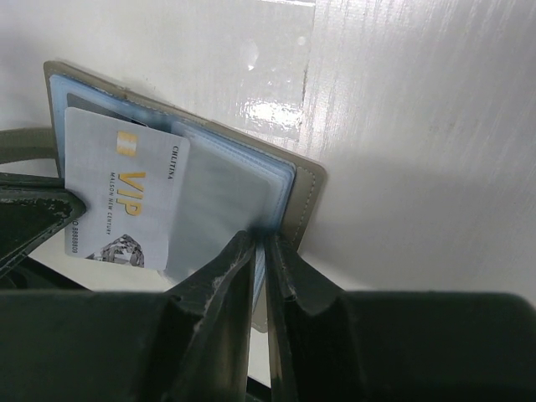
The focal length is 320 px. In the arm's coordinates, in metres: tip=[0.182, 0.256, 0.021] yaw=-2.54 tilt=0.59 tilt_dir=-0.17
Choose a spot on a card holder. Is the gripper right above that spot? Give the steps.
Card holder: at (274, 193)
Spot straight below the gripper: (265, 241)
Error right in the picture ≈ 0.004 m
Error up in the picture ≈ 0.027 m
Picture right, in the arm's axes = (cos(yaw), sin(yaw)) = (cos(-2.54), sin(-2.54)) = (-0.824, -0.566)
Picture up, in the arm's axes = (-sin(yaw), cos(yaw)) = (0.566, -0.824)
Move = error right · picture right + error up · picture up = 0.004 · (-0.824, -0.566) + 0.027 · (0.566, -0.824) = (0.012, -0.025) m
Target = tip + move = (0.182, 0.256) + (0.012, -0.025) = (0.194, 0.231) m
Length of the move = √(0.012² + (-0.025)²) = 0.028 m
Lined up (within 0.02 m)? 0.028 ≥ 0.02, so no
